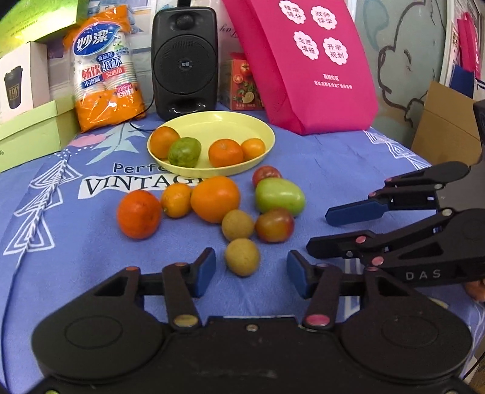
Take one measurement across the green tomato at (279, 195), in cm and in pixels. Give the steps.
Real size ≈ 4.6 cm
Opposite edges: (254, 194), (305, 198)
Size in the image = √((305 - 254)² + (198 - 194)²) = 51 px
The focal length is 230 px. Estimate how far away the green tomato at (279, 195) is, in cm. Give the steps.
Depth = focal length · real size / size in the image = 230 · 4.6 / 51 = 20.7 cm
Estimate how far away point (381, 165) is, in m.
0.33
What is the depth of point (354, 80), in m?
0.43
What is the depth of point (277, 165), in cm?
29.0
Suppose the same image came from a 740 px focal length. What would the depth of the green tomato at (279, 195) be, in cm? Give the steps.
Depth = focal length · real size / size in the image = 740 · 4.6 / 51 = 66.7 cm
